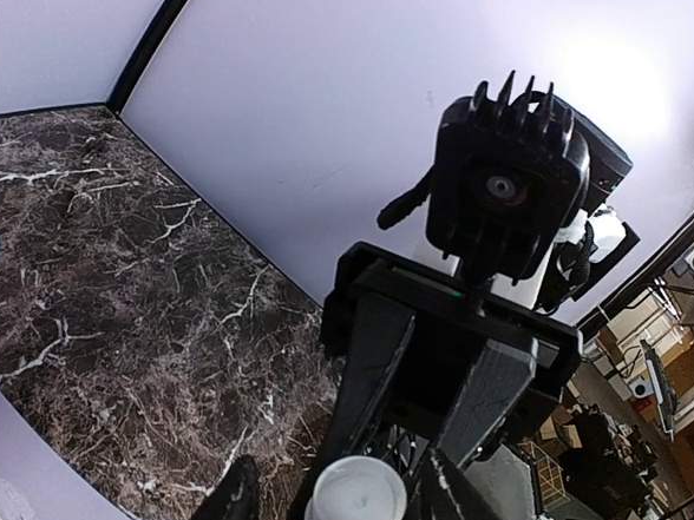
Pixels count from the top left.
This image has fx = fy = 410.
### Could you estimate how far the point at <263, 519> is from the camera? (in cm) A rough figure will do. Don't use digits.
seven centimetres

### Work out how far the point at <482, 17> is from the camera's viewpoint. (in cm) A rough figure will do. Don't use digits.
fifty-six centimetres

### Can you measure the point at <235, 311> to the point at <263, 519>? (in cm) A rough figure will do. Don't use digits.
fifty-one centimetres

